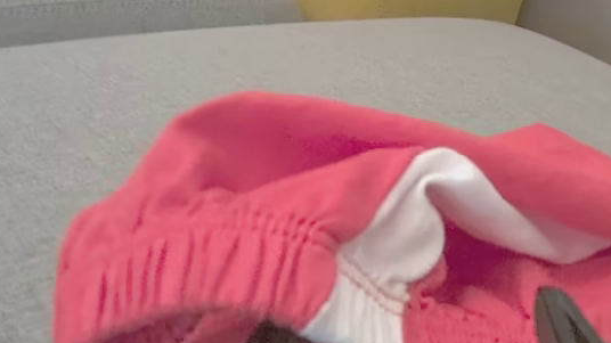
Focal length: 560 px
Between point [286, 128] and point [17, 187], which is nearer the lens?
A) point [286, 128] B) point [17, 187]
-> A
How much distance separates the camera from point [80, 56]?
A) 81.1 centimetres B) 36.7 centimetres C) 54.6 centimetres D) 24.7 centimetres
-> B
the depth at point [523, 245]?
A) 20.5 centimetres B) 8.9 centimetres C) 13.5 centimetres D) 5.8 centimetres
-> C
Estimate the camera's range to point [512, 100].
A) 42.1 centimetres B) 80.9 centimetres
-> A
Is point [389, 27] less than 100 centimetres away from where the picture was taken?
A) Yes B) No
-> A
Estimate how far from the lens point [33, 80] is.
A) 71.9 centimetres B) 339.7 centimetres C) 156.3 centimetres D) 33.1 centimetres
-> D
